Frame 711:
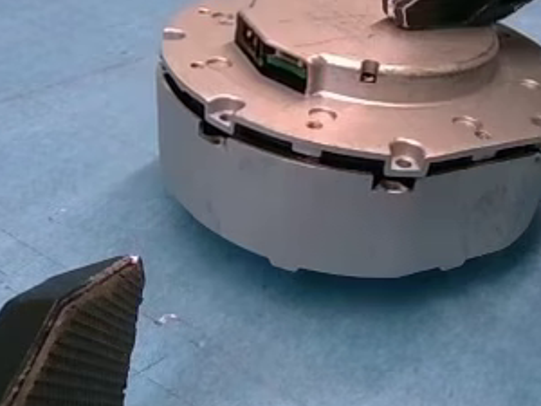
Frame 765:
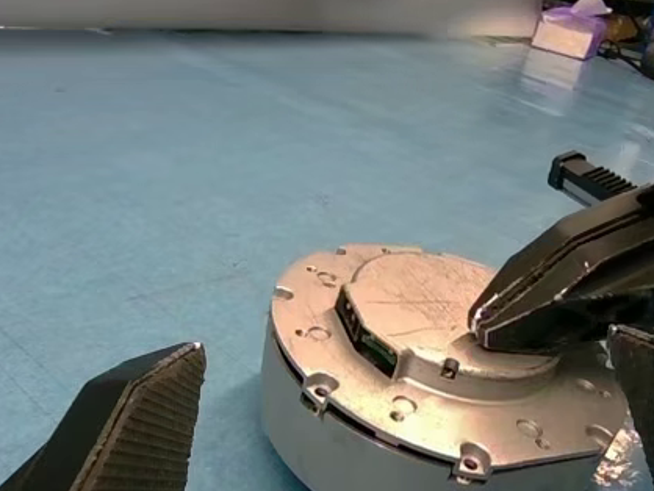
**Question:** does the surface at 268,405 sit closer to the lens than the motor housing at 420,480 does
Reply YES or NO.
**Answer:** NO

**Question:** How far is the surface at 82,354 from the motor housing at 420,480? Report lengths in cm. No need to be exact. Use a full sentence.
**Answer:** The straight-line distance between the surface at 82,354 and the motor housing at 420,480 is 11 cm.

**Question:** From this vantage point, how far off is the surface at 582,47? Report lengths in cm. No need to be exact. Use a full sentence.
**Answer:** From the viewpoint of this photo, the surface at 582,47 is 98 cm away.

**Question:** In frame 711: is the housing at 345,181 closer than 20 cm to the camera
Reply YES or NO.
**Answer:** YES

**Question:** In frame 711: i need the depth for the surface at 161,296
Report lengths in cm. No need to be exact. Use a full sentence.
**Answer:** Judging by eye, the surface at 161,296 is 15 cm from the camera.

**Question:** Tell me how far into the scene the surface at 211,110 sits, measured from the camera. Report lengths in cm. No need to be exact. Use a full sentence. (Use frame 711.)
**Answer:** The depth at the surface at 211,110 is 13 cm.

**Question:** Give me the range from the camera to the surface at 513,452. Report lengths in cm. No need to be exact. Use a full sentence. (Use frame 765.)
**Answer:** The surface at 513,452 appears at a camera distance of 12 cm.

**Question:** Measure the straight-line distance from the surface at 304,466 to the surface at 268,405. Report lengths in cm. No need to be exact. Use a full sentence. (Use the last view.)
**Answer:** The 3D distance between the surface at 304,466 and the surface at 268,405 comes to 2 cm.

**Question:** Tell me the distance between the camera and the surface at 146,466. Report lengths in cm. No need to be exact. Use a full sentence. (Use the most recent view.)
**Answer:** The distance from the camera to the surface at 146,466 is 8 cm.

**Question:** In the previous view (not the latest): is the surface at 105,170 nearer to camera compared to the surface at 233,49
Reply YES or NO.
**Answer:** NO

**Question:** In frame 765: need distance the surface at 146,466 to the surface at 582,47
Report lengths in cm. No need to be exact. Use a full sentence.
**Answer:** The real-world distance between the surface at 146,466 and the surface at 582,47 is approximately 106 cm.

